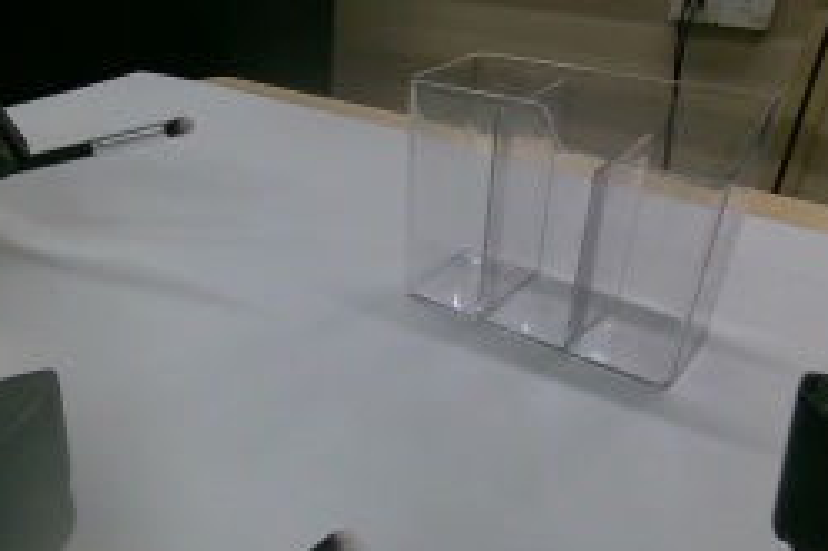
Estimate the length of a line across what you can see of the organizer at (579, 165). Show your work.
True size ≈ 11.3 cm
Edge pixels: (521, 332), (601, 70)
Size in the image = sqrt((601 - 521)^2 + (332 - 70)^2) = 274 px
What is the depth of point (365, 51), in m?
1.778
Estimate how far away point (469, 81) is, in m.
0.319
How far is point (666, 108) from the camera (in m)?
0.288
